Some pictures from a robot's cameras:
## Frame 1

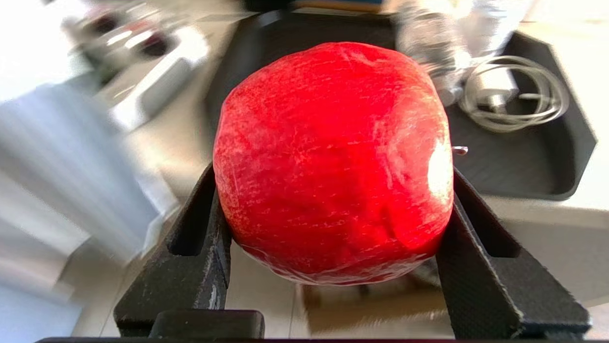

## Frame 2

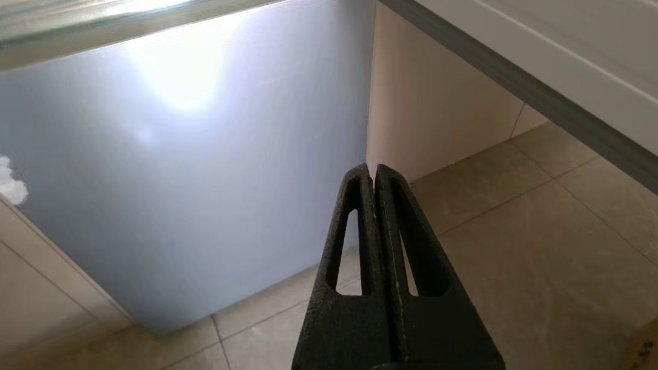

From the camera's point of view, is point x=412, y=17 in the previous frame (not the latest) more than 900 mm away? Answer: nope
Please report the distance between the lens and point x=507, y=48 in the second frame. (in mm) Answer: Depth: 355 mm.
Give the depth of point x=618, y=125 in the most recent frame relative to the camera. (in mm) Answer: I'd say 295 mm.
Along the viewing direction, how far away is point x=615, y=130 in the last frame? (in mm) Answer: About 306 mm from the camera.
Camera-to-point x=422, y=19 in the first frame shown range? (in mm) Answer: Looks like 405 mm.
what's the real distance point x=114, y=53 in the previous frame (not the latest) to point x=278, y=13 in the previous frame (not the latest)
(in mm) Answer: Just about 266 mm.
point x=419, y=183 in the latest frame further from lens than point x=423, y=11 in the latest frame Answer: yep
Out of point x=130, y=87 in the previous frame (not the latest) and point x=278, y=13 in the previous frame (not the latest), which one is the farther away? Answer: I'd go with point x=278, y=13 in the previous frame (not the latest).
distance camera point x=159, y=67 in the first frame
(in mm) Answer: It's 393 mm away.
